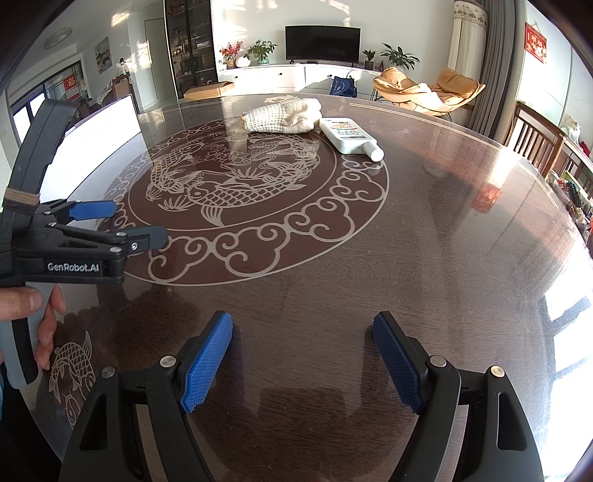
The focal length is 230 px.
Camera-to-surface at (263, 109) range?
24.8 centimetres
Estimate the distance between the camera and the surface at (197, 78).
227.0 centimetres
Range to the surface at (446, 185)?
20.9 centimetres
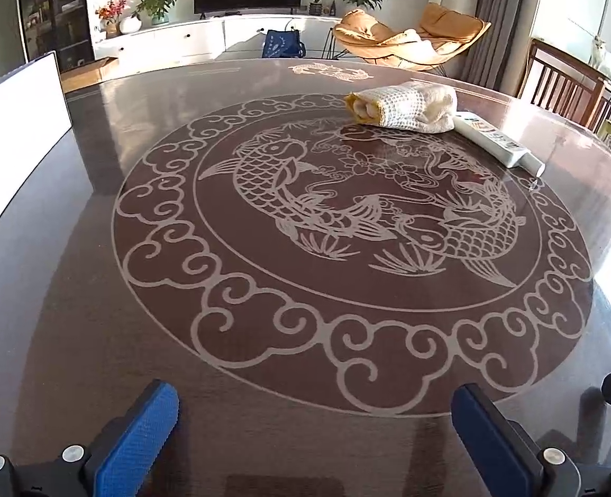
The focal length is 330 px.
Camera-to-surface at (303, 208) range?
18.8 centimetres
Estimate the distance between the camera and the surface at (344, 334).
13.1 centimetres
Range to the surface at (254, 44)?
227.3 centimetres
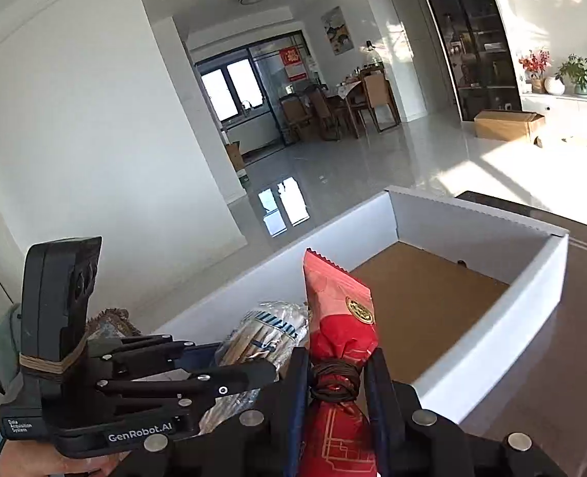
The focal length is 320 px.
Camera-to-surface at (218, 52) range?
448.6 centimetres
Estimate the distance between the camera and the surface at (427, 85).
375.5 centimetres
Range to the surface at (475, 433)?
20.4 centimetres
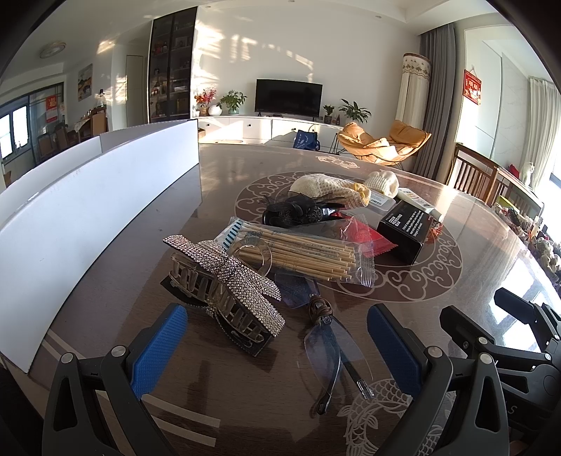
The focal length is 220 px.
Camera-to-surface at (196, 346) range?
12.7 centimetres
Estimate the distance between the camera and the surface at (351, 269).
14.4 centimetres
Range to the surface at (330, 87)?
225.1 centimetres
